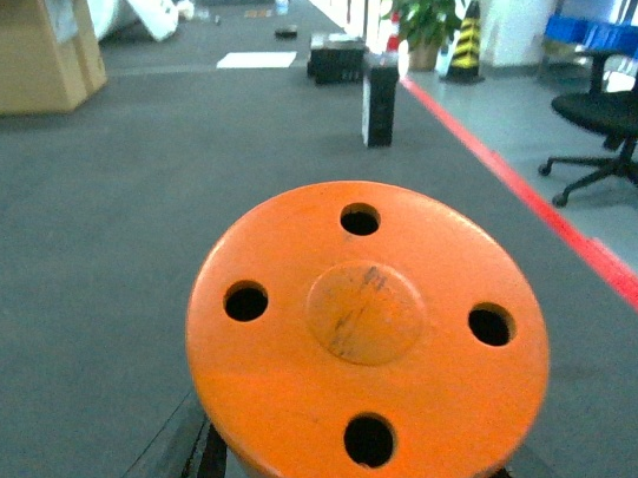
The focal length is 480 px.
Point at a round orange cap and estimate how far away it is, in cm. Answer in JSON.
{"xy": [366, 345], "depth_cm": 6.4}
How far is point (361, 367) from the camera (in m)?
0.063
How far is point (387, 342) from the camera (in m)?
0.064
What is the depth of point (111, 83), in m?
1.241
